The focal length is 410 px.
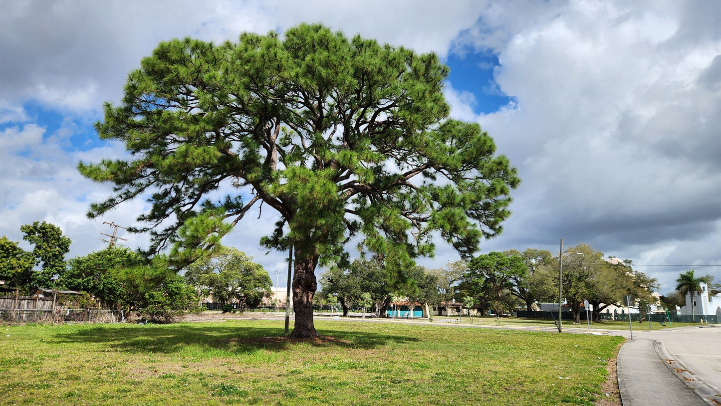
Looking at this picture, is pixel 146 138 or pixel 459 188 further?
pixel 459 188

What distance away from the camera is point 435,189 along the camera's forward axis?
46.2 ft

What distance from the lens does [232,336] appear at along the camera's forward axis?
1903cm

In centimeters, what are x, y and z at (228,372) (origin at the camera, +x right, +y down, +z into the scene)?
(-308, 397, 957)

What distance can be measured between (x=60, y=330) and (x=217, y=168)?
15443 mm

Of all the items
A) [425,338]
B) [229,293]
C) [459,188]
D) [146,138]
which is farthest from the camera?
[229,293]

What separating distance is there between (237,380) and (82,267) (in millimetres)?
27929

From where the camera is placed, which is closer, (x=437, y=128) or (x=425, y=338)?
(x=437, y=128)

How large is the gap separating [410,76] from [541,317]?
72651mm

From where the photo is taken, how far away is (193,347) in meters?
14.1

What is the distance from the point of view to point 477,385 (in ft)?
27.3

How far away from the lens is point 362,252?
1334 centimetres

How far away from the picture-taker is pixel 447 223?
1291cm

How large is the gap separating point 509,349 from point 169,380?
1262 cm

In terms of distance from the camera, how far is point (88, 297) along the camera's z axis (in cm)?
2855

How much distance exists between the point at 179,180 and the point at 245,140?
2.55 meters

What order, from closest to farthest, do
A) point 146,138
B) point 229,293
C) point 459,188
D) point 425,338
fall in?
point 146,138, point 459,188, point 425,338, point 229,293

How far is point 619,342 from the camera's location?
21.3 meters

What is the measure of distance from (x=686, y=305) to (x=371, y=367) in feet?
284

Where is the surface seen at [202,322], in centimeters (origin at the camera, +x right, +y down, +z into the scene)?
(-1325, 1004, 3444)

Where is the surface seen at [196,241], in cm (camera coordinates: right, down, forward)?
(-457, 108, 1145)

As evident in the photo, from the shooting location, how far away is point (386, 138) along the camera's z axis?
15492 millimetres

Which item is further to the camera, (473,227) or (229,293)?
(229,293)
